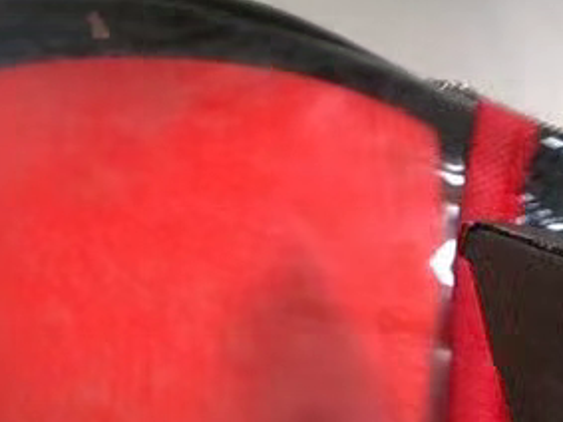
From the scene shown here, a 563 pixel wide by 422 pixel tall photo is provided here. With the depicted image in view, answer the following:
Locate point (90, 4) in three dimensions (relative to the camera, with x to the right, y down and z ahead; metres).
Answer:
(-0.040, -0.044, 0.161)

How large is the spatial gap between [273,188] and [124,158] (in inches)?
1.14

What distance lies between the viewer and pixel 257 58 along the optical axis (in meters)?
0.160

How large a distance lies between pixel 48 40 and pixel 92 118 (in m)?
0.023

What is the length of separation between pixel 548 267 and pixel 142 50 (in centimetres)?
9.7

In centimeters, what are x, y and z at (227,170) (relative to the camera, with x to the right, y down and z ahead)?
(-1.0, -0.8, 14.9)

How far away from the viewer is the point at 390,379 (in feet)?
0.421

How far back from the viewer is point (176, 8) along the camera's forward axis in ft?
0.527

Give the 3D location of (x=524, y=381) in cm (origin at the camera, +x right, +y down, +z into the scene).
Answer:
(2.7, 1.9, 9.4)

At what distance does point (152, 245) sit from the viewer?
0.474 ft

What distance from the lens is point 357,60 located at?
0.165 meters

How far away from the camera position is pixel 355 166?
152mm

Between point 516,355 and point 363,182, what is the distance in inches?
2.36

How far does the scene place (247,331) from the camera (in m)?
0.139

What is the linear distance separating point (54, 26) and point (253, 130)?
49mm

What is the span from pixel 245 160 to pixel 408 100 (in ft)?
0.114

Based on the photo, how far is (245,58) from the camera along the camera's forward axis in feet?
0.522

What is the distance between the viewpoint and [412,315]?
0.440 ft
